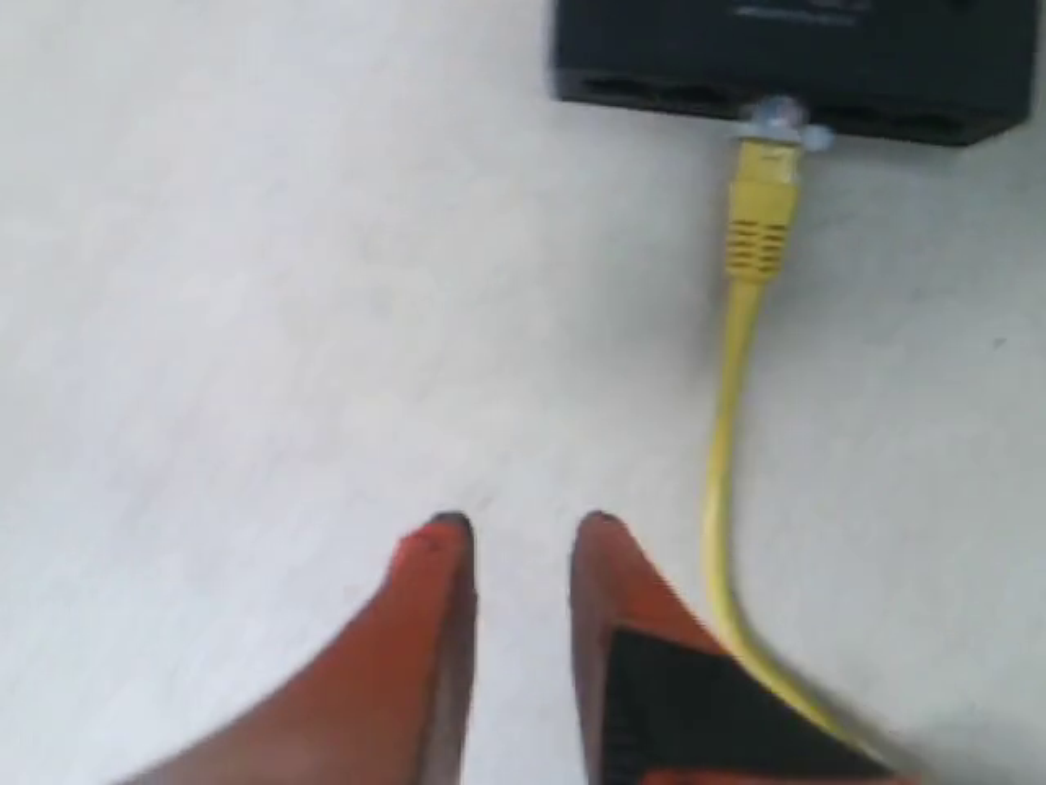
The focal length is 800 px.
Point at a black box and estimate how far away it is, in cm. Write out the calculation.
Location: (938, 72)
Edge pixels: (554, 72), (1033, 72)
Apparent size = 1033 - 554 = 479 px
True size ≈ 7.6 cm
Distance = focal length * true size / apparent size = 800 * 7.6 / 479 = 12.7 cm
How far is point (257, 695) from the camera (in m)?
0.18
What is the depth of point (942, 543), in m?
0.17
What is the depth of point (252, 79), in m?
0.16
